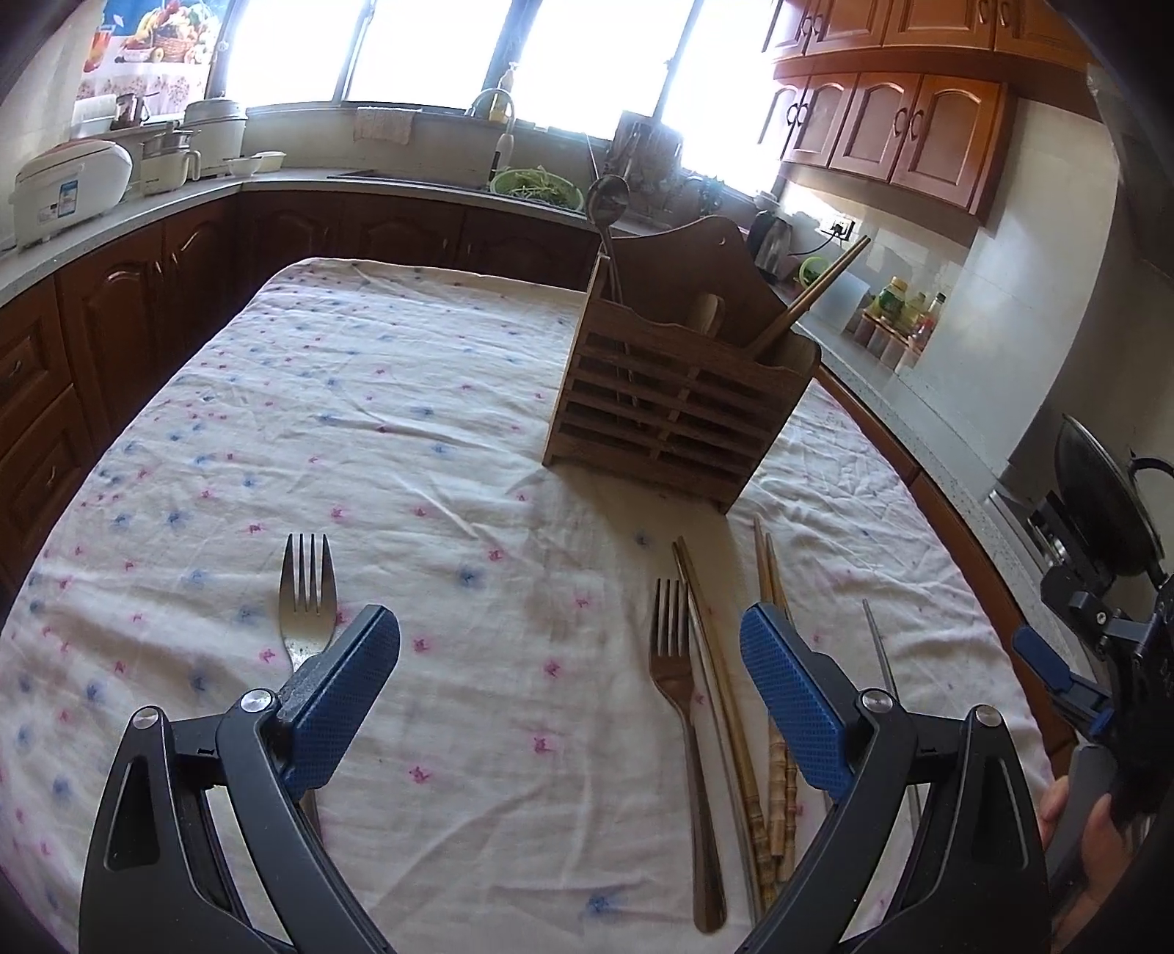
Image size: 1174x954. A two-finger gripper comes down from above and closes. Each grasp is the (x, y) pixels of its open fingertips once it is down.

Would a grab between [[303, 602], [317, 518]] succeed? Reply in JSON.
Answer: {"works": false, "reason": "slips"}

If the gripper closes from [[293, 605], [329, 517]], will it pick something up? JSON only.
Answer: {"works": false, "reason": "slips"}

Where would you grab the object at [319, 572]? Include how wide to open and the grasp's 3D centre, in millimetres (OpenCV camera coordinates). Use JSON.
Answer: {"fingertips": [[265, 562], [353, 565]], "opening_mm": 45, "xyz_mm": [-121, 39, 187]}

